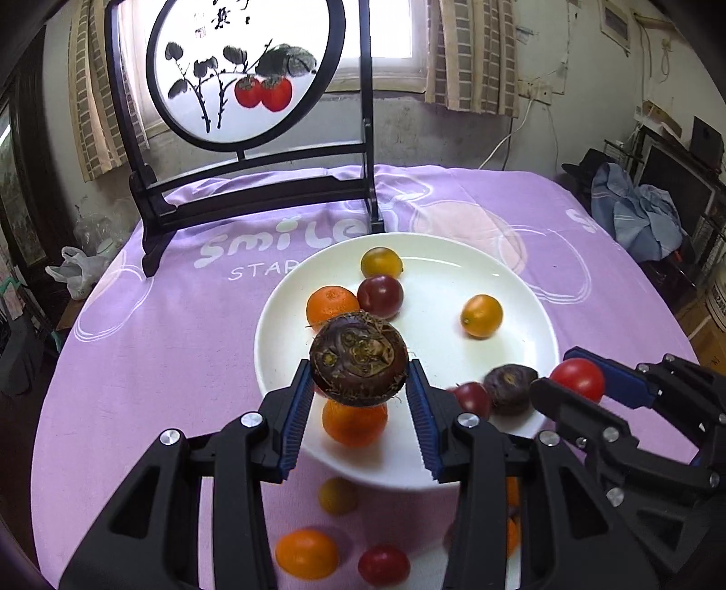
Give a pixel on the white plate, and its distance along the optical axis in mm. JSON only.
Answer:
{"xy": [521, 290], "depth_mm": 243}

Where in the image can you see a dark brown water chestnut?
(358,365)

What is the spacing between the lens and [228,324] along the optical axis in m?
0.258

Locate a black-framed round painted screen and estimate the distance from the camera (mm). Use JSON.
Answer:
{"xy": [240, 73], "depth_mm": 226}

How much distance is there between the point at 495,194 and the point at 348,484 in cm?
46.3

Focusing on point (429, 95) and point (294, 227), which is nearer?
point (294, 227)

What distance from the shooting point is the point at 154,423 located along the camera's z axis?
182mm

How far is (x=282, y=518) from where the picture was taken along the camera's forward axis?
0.471 feet

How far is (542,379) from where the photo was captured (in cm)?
10.1

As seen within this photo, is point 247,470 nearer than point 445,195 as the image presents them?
Yes

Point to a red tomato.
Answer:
(384, 564)

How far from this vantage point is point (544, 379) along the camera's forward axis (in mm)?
100

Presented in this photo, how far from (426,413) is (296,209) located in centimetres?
38.2

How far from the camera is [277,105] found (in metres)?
0.255

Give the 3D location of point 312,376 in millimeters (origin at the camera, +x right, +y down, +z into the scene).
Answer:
(-19, 31, 110)

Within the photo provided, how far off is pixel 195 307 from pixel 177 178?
0.201 metres

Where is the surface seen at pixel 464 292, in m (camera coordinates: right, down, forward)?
(0.108, -0.006, 0.272)

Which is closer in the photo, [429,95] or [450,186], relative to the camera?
[450,186]

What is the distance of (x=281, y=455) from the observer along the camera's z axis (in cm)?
6.8

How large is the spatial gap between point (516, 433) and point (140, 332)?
378mm

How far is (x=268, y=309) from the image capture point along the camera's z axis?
23.2cm
